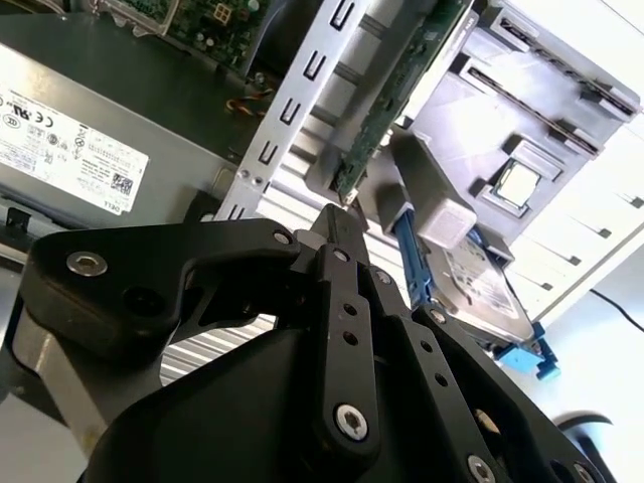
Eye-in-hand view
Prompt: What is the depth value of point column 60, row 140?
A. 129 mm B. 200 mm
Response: B.

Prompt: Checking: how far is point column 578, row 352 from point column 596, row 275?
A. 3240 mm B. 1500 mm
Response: B.

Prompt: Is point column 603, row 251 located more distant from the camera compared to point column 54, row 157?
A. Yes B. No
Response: A.

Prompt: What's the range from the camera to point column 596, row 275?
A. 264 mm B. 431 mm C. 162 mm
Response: B.

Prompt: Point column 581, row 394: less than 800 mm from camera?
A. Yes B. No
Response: B.

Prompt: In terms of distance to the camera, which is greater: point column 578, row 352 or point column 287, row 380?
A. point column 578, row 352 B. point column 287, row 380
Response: A.

